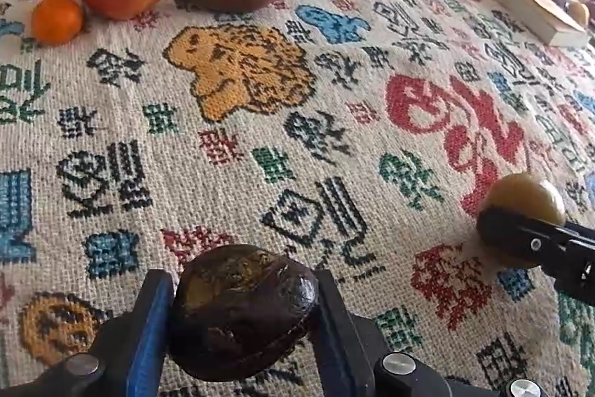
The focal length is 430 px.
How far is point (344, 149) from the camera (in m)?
0.231
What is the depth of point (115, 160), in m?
0.199
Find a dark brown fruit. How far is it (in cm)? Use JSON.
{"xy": [243, 303], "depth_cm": 10.2}
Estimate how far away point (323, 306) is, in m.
0.100
